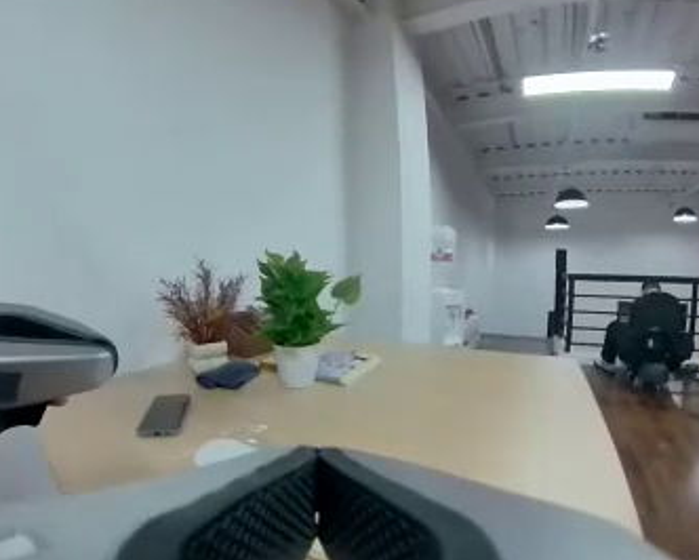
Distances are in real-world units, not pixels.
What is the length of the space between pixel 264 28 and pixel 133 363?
132.1cm

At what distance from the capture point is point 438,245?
226.3 cm

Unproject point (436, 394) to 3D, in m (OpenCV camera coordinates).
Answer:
(0.185, 0.238, 0.634)

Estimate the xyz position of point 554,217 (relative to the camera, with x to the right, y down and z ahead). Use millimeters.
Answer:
(3444, -1045, 4858)

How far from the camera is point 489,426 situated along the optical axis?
1.593 feet

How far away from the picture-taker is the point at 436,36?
2302 mm

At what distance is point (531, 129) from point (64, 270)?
4.83 metres

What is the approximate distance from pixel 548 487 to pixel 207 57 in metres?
1.34

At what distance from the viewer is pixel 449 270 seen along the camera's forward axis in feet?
7.65

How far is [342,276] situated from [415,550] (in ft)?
5.12

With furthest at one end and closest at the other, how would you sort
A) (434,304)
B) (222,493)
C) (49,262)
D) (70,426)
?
(434,304)
(49,262)
(70,426)
(222,493)

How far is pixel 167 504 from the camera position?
0.06 m

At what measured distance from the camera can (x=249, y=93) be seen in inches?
41.02

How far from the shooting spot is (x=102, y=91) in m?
0.61

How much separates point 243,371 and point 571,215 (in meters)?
5.85

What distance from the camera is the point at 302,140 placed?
1310 millimetres

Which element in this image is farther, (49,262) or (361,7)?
(361,7)

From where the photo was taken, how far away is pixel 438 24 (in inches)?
68.12

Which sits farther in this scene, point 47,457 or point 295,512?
point 47,457

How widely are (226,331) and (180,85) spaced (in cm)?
75.6

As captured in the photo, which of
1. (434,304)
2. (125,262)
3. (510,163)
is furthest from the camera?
(510,163)

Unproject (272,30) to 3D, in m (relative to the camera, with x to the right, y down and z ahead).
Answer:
(-0.301, -1.050, 1.113)
